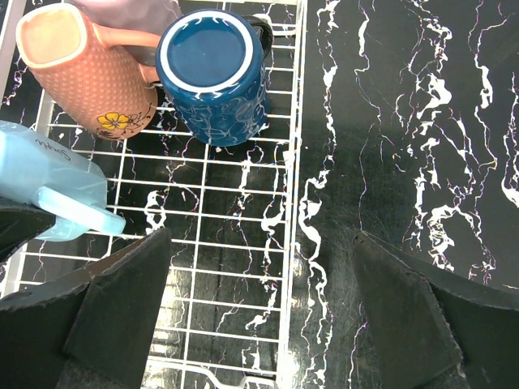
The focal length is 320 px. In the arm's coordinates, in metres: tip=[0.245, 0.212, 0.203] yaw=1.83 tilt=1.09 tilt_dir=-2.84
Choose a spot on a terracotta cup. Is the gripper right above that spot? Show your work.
Terracotta cup: pixel (75, 56)
Where the gripper would land: (276, 255)
Error right in the image ~ -0.132 m
Error up in the image ~ 0.132 m
Image right, in the arm's axes = (cos(yaw), sin(yaw)) = (cos(1.83), sin(1.83)) = (-0.256, 0.967)
Image up, in the arm's axes = (-sin(yaw), cos(yaw)) = (-0.967, -0.256)
Move = error right * image right + error up * image up = -0.132 * (-0.256, 0.967) + 0.132 * (-0.967, -0.256) = (-0.094, -0.161) m
Goal = tip + move = (0.245, 0.212) + (-0.094, -0.161) = (0.151, 0.051) m
Length of the move = sqrt((-0.094)**2 + (-0.161)**2) = 0.186 m
Lined up (within 0.02 m)? 0.186 >= 0.02, so no
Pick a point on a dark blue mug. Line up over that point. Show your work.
Dark blue mug: pixel (212, 52)
Where the gripper would land: (276, 255)
Error right in the image ~ -0.041 m
Error up in the image ~ 0.146 m
Image right, in the arm's axes = (cos(yaw), sin(yaw)) = (cos(1.83), sin(1.83)) = (-0.256, 0.967)
Image up, in the arm's axes = (-sin(yaw), cos(yaw)) = (-0.967, -0.256)
Move = error right * image right + error up * image up = -0.041 * (-0.256, 0.967) + 0.146 * (-0.967, -0.256) = (-0.131, -0.077) m
Goal = tip + move = (0.245, 0.212) + (-0.131, -0.077) = (0.114, 0.135) m
Length of the move = sqrt((-0.131)**2 + (-0.077)**2) = 0.152 m
Lined up already (within 0.02 m)? 0.152 >= 0.02, so no
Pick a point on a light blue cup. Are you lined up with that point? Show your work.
Light blue cup: pixel (44, 174)
Where the gripper would land: (276, 255)
Error right in the image ~ -0.155 m
Error up in the image ~ 0.050 m
Image right, in the arm's axes = (cos(yaw), sin(yaw)) = (cos(1.83), sin(1.83)) = (-0.256, 0.967)
Image up, in the arm's axes = (-sin(yaw), cos(yaw)) = (-0.967, -0.256)
Move = error right * image right + error up * image up = -0.155 * (-0.256, 0.967) + 0.050 * (-0.967, -0.256) = (-0.009, -0.163) m
Goal = tip + move = (0.245, 0.212) + (-0.009, -0.163) = (0.236, 0.049) m
Length of the move = sqrt((-0.009)**2 + (-0.163)**2) = 0.163 m
Lined up (within 0.02 m)? 0.163 >= 0.02, so no
